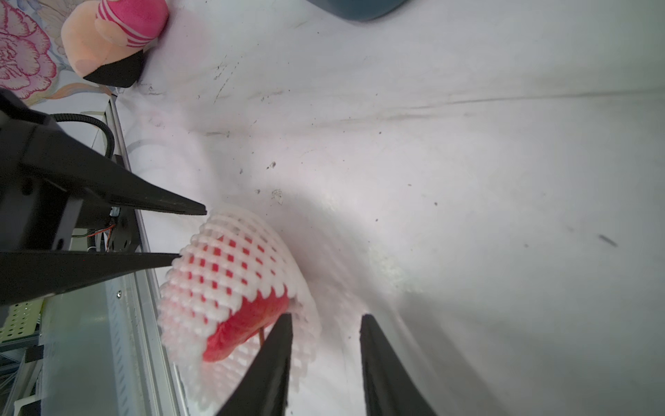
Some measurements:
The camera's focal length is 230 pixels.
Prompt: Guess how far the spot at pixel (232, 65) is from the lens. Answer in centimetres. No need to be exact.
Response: 23 centimetres.

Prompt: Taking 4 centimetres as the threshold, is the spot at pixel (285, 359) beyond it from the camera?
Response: Yes.

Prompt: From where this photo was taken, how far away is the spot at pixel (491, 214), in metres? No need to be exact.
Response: 0.10 metres.

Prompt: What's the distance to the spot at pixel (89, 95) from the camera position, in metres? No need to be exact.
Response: 0.52 metres.

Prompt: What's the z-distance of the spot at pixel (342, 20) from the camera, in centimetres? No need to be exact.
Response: 16 centimetres.

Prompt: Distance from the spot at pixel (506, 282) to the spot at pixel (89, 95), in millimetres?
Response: 783 millimetres.

